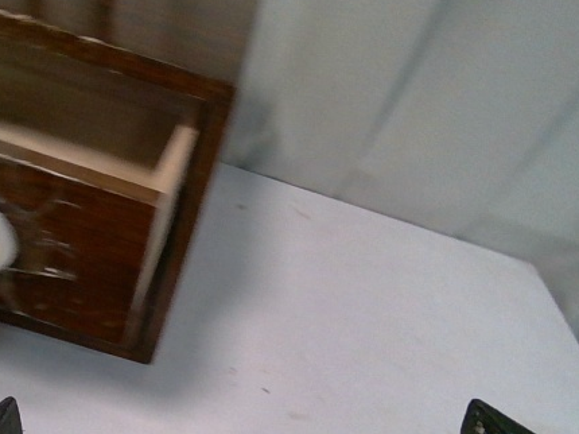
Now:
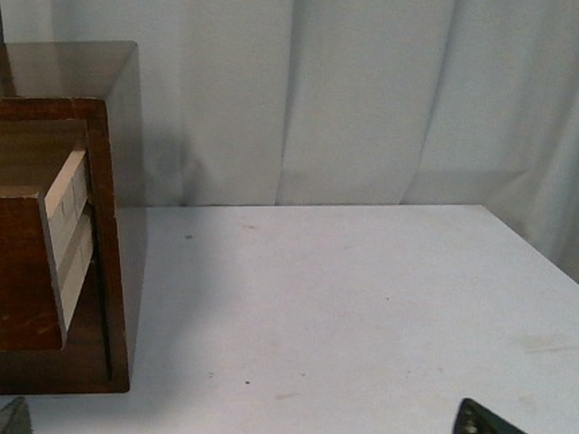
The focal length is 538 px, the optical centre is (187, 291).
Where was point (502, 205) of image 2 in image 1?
[554, 272]
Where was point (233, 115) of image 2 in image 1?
[328, 97]
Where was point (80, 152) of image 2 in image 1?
[188, 130]
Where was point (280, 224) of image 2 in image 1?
[334, 222]
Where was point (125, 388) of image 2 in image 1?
[147, 360]
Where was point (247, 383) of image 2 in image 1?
[264, 390]
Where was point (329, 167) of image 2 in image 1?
[402, 181]
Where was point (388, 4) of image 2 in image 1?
[533, 36]
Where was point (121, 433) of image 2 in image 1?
[134, 407]
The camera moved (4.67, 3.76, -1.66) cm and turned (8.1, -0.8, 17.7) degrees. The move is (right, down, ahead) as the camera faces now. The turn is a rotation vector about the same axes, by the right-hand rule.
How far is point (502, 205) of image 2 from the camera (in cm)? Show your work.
In image 1: (554, 272)
Lens distortion: small
With the camera's turn undone = (554, 272) rotated by (-8.1, 0.8, -17.7) degrees = (550, 235)
Disparity in x = 550 - 502 = 48 px
Pixels from centre = 550 - 187 = 363 px
Depth = (focal length * move right - pixels from centre * move ahead) / disparity = (538 * 4.67 - 363 * (-1.66)) / 48 = (2512.46 - (-602.58)) / 48 = 3115.04 / 48 = 64.9 cm
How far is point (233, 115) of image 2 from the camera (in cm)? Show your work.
In image 1: (328, 97)
Lens distortion: small
With the camera's turn undone = (328, 97) rotated by (-8.1, 0.8, -17.7) degrees = (278, 145)
Disparity in x = 278 - 233 = 45 px
Pixels from centre = 278 - 187 = 91 px
Depth = (focal length * move right - pixels from centre * move ahead) / disparity = (538 * 4.67 - 91 * (-1.66)) / 45 = (2512.46 - (-151.06)) / 45 = 2663.52 / 45 = 59.2 cm
